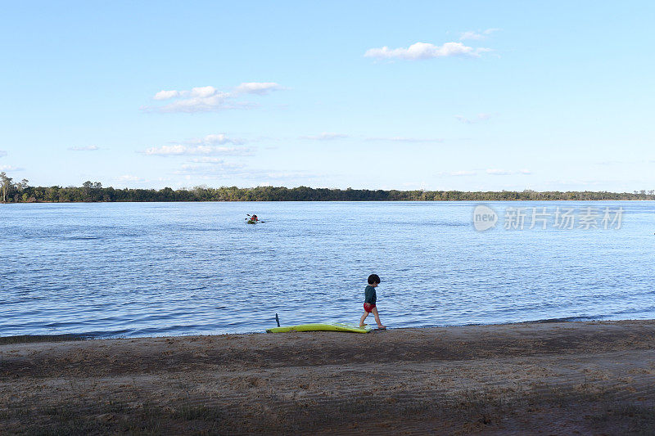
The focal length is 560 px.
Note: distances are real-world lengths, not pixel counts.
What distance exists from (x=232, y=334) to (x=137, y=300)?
1082 cm

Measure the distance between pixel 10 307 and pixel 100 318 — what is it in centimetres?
497

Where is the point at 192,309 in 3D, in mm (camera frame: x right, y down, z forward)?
(-5590, 3806, 23297)

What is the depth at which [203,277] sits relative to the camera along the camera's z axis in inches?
1320

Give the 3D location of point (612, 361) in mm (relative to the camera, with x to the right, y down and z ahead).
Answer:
(6147, 3087, 12094)

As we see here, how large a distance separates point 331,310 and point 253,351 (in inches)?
378

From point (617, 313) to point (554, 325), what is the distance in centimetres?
732

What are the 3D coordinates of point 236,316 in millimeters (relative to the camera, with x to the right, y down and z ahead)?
(-3568, 3840, 21938)

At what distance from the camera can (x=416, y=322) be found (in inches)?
802

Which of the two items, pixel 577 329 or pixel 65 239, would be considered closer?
pixel 577 329

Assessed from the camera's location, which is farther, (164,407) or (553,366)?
(553,366)

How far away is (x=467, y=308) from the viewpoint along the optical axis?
77.2 ft

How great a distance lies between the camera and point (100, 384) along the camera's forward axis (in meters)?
10.7

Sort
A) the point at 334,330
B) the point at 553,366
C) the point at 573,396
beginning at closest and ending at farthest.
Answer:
1. the point at 573,396
2. the point at 553,366
3. the point at 334,330

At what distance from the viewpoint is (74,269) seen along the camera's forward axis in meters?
37.1

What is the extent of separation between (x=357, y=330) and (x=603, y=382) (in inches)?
276

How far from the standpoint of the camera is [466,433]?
782cm

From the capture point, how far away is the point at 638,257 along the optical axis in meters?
46.9

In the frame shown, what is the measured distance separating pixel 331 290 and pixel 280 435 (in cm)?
2067

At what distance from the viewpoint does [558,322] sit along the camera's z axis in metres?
18.7

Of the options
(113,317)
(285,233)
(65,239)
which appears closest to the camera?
(113,317)

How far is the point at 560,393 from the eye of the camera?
9.64m
